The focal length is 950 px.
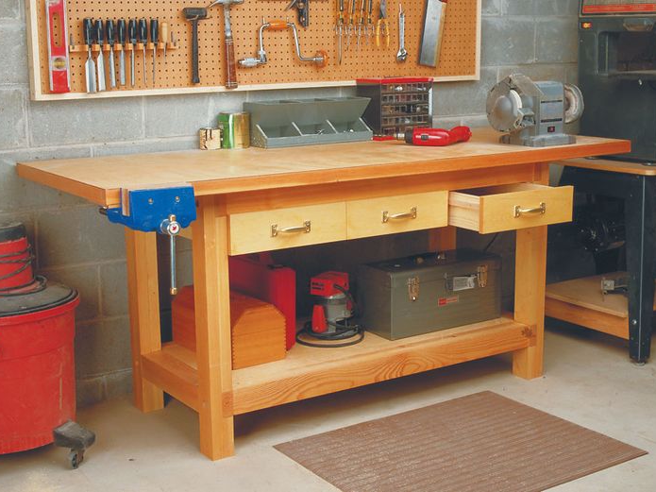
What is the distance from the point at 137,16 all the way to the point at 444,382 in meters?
1.76

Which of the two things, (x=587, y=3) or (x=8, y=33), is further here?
(x=587, y=3)

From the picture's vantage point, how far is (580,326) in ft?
14.2

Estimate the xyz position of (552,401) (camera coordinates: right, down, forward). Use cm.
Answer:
(82, 57, 346)

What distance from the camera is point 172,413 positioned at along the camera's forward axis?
3392 mm

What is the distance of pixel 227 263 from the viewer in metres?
2.84

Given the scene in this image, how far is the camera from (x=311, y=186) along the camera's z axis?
9.60 feet

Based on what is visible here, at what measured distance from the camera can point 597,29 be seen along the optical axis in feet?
13.3

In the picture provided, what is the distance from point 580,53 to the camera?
13.7 feet

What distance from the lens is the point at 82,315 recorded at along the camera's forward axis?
3.41 meters

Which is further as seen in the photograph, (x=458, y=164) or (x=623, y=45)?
(x=623, y=45)

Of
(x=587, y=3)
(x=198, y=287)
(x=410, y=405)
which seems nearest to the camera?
(x=198, y=287)

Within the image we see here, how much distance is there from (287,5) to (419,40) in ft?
2.19

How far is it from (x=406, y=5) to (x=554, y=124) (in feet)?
2.83

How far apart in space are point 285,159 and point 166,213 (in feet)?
2.26

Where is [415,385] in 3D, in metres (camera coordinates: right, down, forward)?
(0.33, 0.53, 3.62)

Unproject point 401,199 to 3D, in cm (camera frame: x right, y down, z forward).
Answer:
(24, -15, 312)

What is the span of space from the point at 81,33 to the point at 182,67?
383 mm

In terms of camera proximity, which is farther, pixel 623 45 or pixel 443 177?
pixel 623 45

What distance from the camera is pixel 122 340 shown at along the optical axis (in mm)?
3516

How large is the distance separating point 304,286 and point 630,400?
52.3 inches

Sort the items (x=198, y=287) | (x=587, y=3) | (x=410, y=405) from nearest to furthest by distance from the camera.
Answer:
(x=198, y=287)
(x=410, y=405)
(x=587, y=3)

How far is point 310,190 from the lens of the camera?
2920 millimetres
